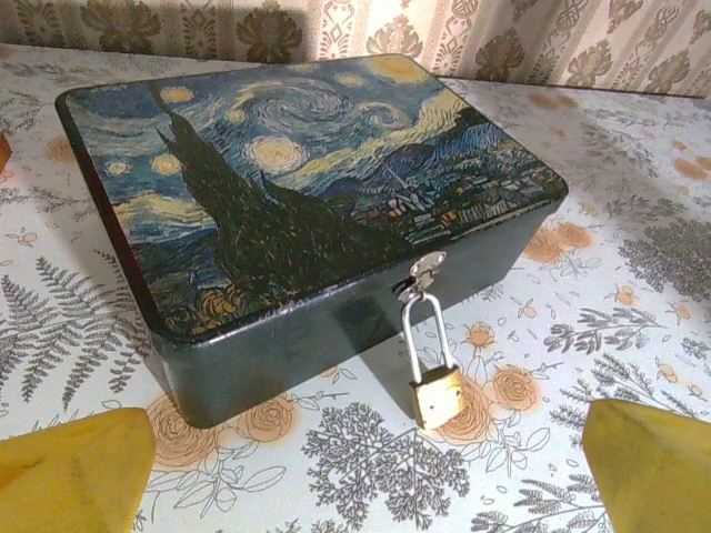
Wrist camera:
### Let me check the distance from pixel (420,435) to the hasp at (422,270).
About 9.3cm.

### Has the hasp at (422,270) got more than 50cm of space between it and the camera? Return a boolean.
False

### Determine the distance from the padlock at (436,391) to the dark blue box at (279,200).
About 12.6cm.

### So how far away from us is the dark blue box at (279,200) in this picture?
About 20.5cm.

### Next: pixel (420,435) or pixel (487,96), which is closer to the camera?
Pixel (420,435).

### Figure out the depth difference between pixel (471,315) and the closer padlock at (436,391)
About 6.6cm.

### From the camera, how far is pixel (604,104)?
About 56.5cm.

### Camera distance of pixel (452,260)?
About 22.6cm.

